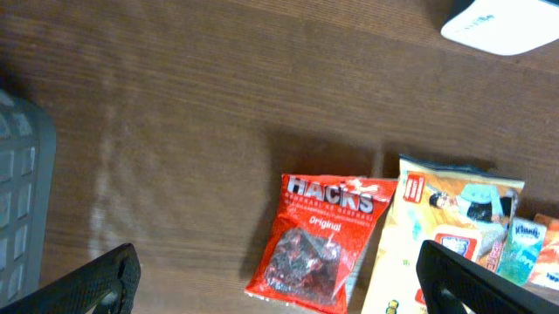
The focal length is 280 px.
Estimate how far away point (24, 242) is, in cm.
24.0
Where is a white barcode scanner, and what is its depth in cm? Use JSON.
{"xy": [505, 27], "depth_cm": 24.8}
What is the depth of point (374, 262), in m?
0.323
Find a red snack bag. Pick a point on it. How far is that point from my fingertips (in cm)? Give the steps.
Where the fingertips would meet: at (277, 257), depth ≈ 9.5 cm
Red snack bag: at (333, 206), depth ≈ 27.8 cm
Forward = object depth − fingertip depth = 27.8 − 9.5 = 18.3 cm
Right of the fingertips ≈ 5.2 cm
Down from the fingertips ≈ 1.4 cm
Total distance = √(forward² + right² + down²) = √(18.3² + 5.2² + 1.4²) = 19.1 cm
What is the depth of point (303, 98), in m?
0.290
